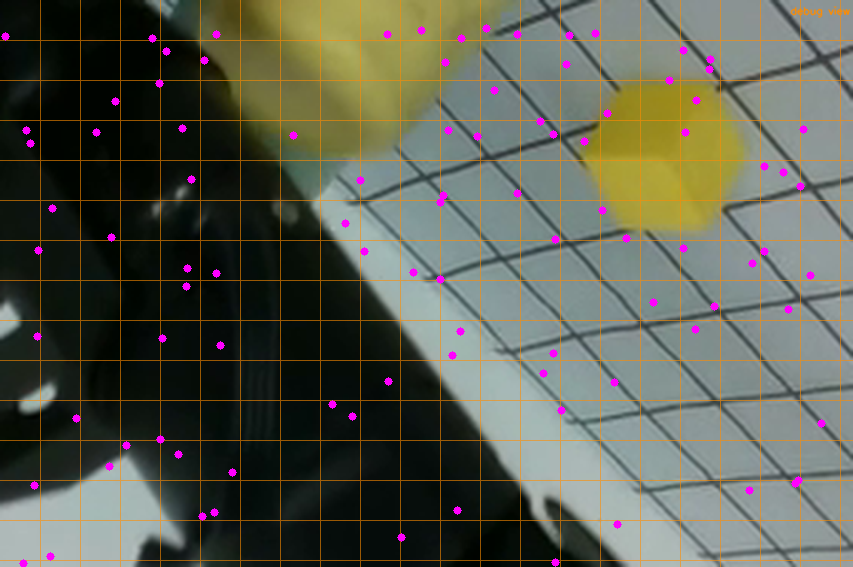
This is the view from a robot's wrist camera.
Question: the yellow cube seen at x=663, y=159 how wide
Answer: approx. 0.048 meters

